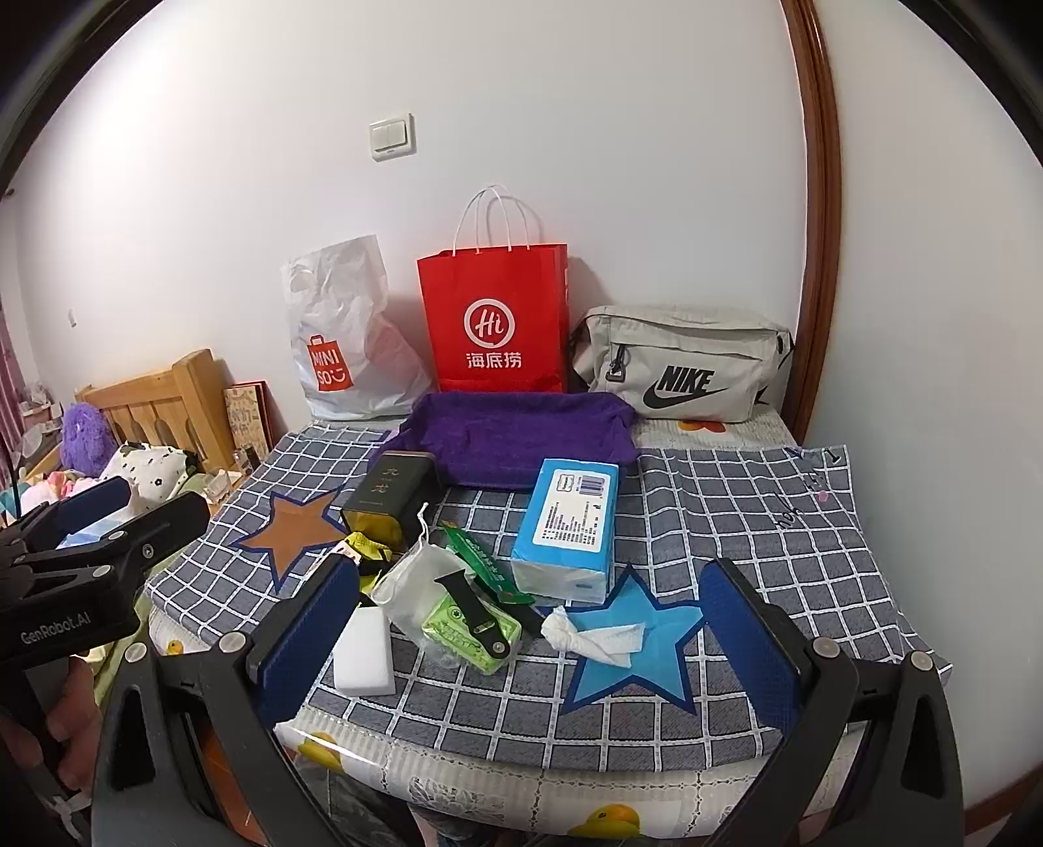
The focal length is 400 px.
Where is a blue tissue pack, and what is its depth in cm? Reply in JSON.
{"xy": [562, 548], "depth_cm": 36.2}
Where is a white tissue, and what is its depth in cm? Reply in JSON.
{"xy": [610, 645], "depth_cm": 31.7}
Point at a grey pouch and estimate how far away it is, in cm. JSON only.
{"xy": [675, 363], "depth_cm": 60.2}
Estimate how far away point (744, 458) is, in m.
0.549
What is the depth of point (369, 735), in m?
0.250
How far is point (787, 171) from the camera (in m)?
0.504
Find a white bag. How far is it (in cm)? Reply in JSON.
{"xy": [356, 365], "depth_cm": 61.1}
